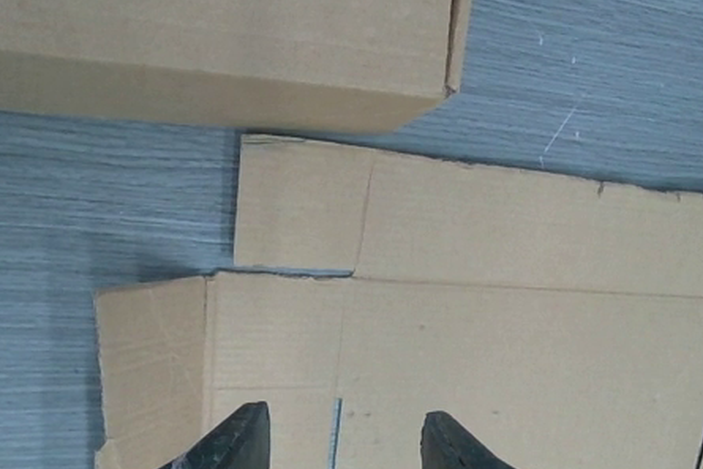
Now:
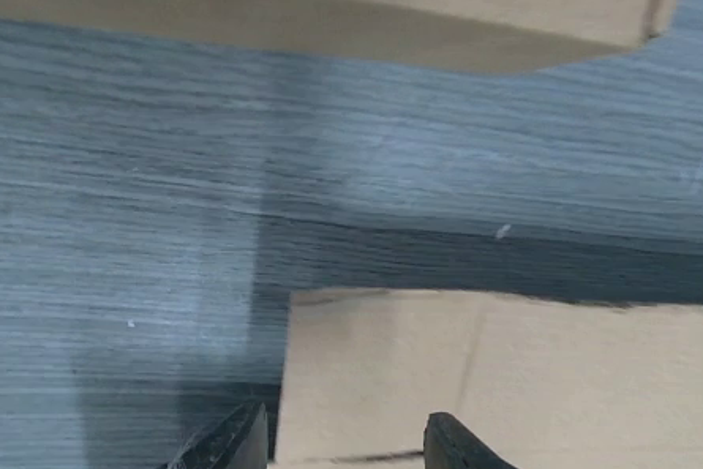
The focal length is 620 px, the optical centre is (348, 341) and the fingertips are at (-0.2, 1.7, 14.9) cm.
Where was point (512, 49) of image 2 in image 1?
[370, 110]
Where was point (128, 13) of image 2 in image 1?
[117, 101]
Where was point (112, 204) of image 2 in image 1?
[106, 239]
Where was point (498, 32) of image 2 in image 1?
[352, 95]
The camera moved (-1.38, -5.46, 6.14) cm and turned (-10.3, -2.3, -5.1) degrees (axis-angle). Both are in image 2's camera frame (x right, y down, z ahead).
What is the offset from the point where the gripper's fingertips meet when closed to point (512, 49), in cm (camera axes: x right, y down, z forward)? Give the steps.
In image 1: (370, 110)
Lens distortion: small
Corrected for the turn = (370, 110) rotated by (10.3, 2.3, 5.1) degrees = (426, -24)
Disparity in x = 426 − 512 = -86 px
Pixels from centre = 426 − 348 = 78 px
Depth = (focal length × move right − pixels from centre × move ahead) / disparity = (620 × (-1.38) − 78 × 6.14) / (-86) = (-855.6 − 478.92) / (-86) = -1334.52 / (-86) = 15.5 cm
Right of the camera = (x − centre x) × depth / focal length = (512 − 348) × 15.5 / 620 = 4.1 cm
Down from the camera = (y − centre y) × depth / focal length = (49 − 341) × 15.5 / 620 = -7.3 cm
From the fingertips = (right, down, depth) − fingertips = (4.1, -7.3, 15.5) − (-0.2, 1.7, 14.9) = (4.3, -9.0, 0.6) cm
Would closing now pinch that exact spot? no
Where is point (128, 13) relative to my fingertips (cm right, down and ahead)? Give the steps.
In image 1: (117, 101)
Lens distortion: small
Corrected for the turn = (117, 101) rotated by (10.3, 2.3, 5.1) degrees = (154, -55)
Disparity in y = -55 − 13 = -68 px
Pixels from centre = -55 − 341 = -396 px
Depth = (focal length × move down − pixels from centre × move ahead) / disparity = (620 × (-5.46) − (-396) × 6.14) / (-68) = (-3385.2 − (-2431.44)) / (-68) = -953.76 / (-68) = 14.0 cm
Right of the camera ≈ -5.1 cm
Down from the camera ≈ -7.5 cm
From the fingertips = (right, down, depth) − fingertips = (-5.1, -7.5, 14.0) − (-0.2, 1.7, 14.9) = (-4.9, -9.2, -0.9) cm
Would closing now pinch that exact spot? no
